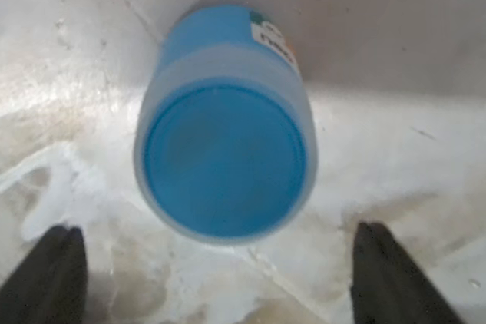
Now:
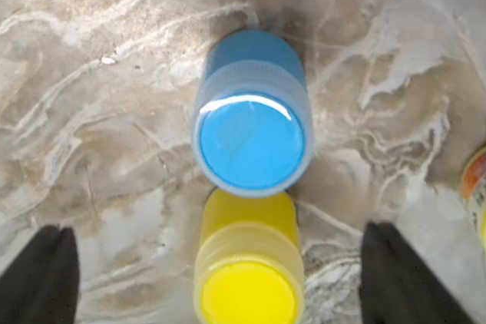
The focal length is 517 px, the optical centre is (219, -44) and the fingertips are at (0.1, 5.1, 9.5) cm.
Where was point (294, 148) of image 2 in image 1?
out of view
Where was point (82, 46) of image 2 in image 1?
out of view
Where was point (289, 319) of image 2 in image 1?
out of view
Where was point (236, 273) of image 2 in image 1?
out of view
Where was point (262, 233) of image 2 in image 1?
out of view
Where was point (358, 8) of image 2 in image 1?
[144, 276]
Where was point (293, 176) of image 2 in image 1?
out of view
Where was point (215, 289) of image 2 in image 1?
out of view
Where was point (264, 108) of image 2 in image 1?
out of view
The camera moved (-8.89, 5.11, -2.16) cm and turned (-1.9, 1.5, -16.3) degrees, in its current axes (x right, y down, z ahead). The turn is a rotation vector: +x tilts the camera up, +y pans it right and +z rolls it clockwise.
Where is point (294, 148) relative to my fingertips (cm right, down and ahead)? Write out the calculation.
In image 1: out of view, so can't triangulate
Depth by eye ≈ 13.9 cm
Right of the camera ≈ 2.0 cm
Down from the camera ≈ 4.8 cm
From the fingertips = (right, down, depth) − fingertips = (2.0, 4.8, 13.9) − (0.1, 5.1, 9.5) = (1.9, -0.3, 4.4) cm
Between the fingers? no
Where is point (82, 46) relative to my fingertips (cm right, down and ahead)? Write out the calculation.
In image 1: out of view, so can't triangulate
Depth by eye ≈ 17.3 cm
Right of the camera ≈ -4.6 cm
Down from the camera ≈ 2.8 cm
From the fingertips = (right, down, depth) − fingertips = (-4.6, 2.8, 17.3) − (0.1, 5.1, 9.5) = (-4.7, -2.3, 7.8) cm
Between the fingers? no
